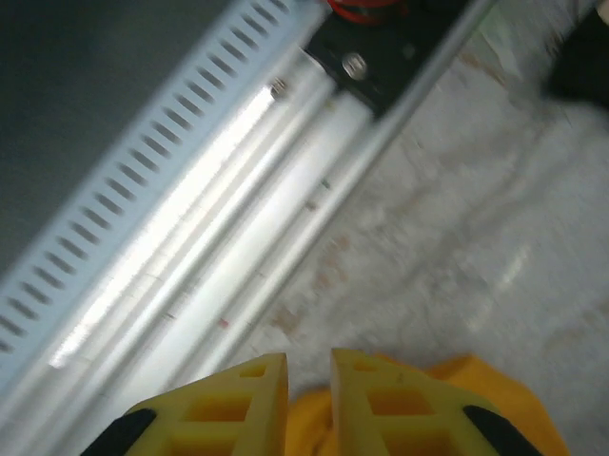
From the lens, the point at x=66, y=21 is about 221 millimeters away.
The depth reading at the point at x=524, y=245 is 250 millimeters.
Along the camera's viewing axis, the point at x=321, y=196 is 235 millimeters out.
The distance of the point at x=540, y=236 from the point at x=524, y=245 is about 13 millimeters.
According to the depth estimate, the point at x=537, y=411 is 224 millimeters from the camera.
